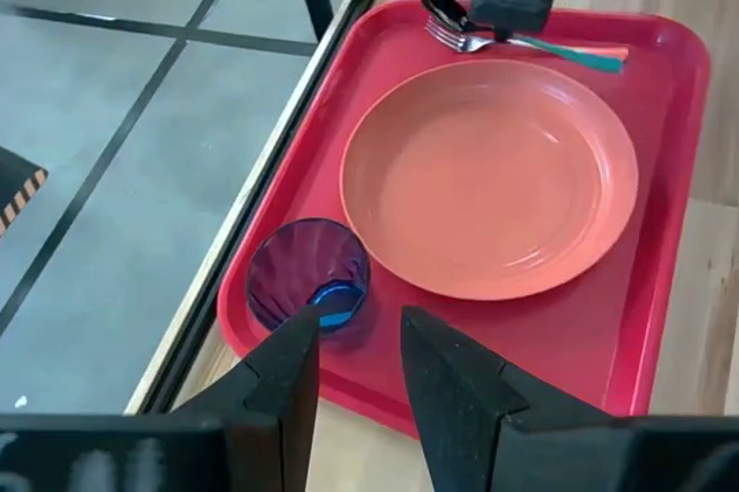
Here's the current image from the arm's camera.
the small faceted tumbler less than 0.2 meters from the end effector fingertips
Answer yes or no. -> No
